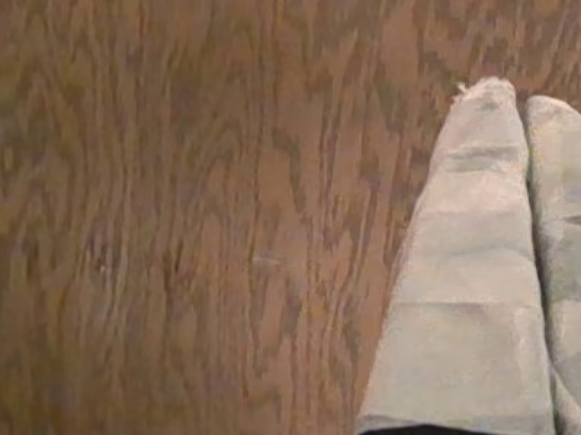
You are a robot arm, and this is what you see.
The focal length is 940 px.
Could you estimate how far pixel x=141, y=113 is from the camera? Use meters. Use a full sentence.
In camera coordinates, pixel x=141, y=113 has a depth of 0.590 m.
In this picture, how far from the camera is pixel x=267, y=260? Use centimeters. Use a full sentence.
Pixel x=267, y=260 sits 58.2 cm from the camera.
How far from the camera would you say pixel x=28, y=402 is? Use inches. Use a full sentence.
Pixel x=28, y=402 has a depth from the camera of 23.8 in.
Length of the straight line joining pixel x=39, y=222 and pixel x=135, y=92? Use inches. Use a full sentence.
The real-world distance between pixel x=39, y=222 and pixel x=135, y=92 is approximately 3.9 in.
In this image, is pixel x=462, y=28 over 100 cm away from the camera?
no
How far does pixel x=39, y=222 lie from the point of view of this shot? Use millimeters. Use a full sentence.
The range from the camera to pixel x=39, y=222 is 600 mm.
